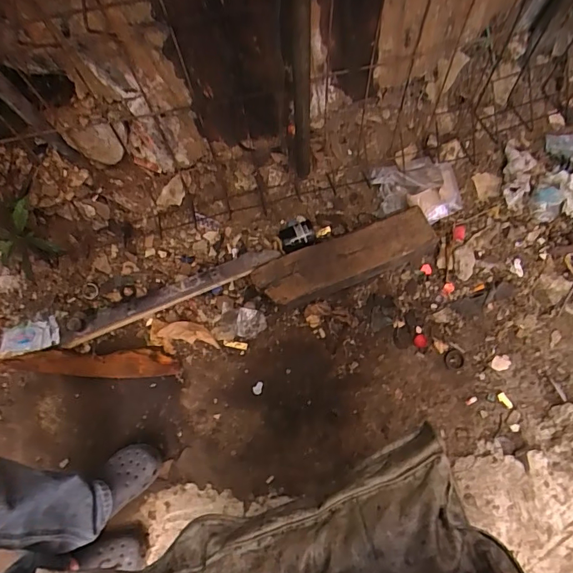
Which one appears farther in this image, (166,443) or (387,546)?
(166,443)

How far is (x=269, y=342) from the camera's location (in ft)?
3.600

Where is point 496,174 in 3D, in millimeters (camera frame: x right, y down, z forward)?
(552, -296, 1165)

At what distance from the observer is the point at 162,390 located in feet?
3.461

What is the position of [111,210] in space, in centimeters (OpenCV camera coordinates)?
(-42.1, -18.3, 106.2)

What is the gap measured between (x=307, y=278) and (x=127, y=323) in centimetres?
44.9

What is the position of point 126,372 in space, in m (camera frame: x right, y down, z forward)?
(-0.378, 0.204, 1.046)

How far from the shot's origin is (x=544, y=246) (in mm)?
1153

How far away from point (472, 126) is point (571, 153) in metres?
0.290

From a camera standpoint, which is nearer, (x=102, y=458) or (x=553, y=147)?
(x=102, y=458)

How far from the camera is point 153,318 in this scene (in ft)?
3.599

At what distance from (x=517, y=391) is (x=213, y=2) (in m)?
1.020

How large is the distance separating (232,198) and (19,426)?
2.436 ft

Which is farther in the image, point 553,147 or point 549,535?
point 553,147

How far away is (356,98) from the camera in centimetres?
98.4

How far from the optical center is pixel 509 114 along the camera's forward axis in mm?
1118

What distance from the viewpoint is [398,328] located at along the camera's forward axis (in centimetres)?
110.6

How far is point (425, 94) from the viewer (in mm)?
1038

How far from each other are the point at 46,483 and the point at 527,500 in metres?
0.973

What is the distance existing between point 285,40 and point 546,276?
86.6 cm

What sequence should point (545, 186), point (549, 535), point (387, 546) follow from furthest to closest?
point (545, 186) > point (549, 535) > point (387, 546)

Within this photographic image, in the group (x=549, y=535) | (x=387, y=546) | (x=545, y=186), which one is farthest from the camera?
(x=545, y=186)

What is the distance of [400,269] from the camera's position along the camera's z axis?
1140mm
